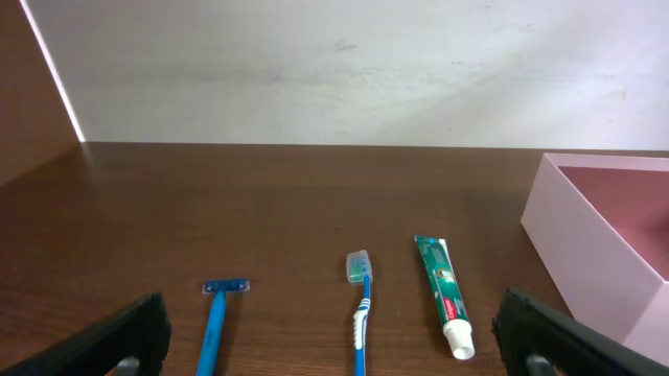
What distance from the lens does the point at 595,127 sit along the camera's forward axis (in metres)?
0.58

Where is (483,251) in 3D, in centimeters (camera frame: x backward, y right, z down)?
(-36.8, 16.0, 6.8)

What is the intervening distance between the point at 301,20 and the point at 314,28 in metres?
0.02

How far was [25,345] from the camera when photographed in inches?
10.87

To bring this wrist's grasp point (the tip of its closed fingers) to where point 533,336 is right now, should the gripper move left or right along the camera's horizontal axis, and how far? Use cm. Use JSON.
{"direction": "right", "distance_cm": 4.7}

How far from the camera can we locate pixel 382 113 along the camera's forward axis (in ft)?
1.97

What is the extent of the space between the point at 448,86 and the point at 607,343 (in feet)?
1.82

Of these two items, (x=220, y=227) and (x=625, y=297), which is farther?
(x=220, y=227)

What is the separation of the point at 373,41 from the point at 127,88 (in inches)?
17.76

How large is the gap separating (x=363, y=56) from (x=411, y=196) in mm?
249

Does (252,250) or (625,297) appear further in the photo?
(252,250)

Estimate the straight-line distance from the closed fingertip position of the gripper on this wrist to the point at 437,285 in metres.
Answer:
0.23

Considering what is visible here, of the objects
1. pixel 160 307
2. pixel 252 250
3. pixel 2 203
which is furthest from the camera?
pixel 2 203

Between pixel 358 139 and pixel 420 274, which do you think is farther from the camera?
pixel 358 139

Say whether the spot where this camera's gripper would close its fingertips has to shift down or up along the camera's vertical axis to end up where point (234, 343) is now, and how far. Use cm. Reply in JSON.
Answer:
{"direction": "down", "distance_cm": 9.2}

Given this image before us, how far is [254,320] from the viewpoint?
0.29 metres

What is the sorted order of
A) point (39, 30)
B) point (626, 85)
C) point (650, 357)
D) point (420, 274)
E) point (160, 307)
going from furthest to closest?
point (39, 30) > point (626, 85) > point (420, 274) > point (650, 357) > point (160, 307)

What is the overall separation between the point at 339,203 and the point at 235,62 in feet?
1.03

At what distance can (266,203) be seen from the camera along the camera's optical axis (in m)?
0.46

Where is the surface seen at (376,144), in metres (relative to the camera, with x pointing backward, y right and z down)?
(-0.630, 0.075, -0.082)

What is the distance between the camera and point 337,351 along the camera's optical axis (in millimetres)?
268

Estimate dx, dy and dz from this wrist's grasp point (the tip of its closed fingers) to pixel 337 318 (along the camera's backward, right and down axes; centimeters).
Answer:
(-20.0, 0.2, 7.9)

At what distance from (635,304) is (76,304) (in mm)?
453

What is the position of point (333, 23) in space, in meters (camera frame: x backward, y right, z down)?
(-0.531, -0.004, -0.260)

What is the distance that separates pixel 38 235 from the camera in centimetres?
40.6

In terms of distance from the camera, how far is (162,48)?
1.880 feet

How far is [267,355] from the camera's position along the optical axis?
26.5cm
